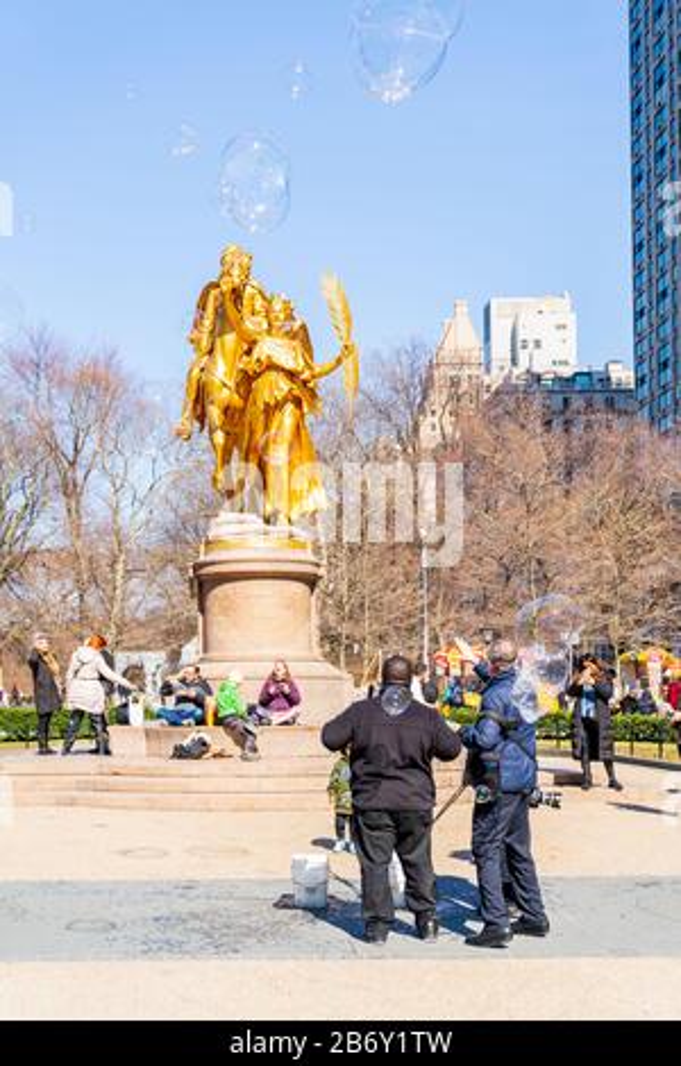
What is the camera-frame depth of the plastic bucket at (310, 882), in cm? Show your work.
Edge pixels: (310, 852), (310, 910)
Actual size parallel to the image plane: about 40.0 cm
Size in pixels = 910 - 852 = 58 px
Focal length: about 1340 px
Distance = focal length * actual size / size in pixels = 1340 * 40.0 / 58 = 924.1 cm
